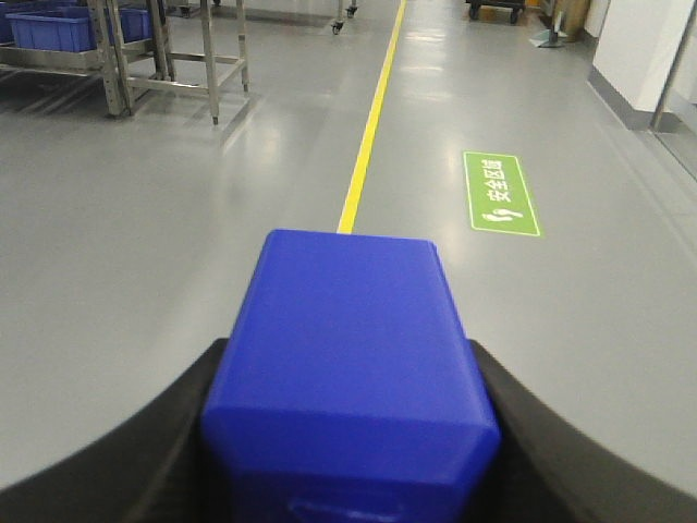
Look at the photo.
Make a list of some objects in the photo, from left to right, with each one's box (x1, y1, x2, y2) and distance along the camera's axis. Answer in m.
metal rack: [0, 0, 249, 124], 2.674 m
blue plastic bin: [61, 7, 151, 42], 3.150 m

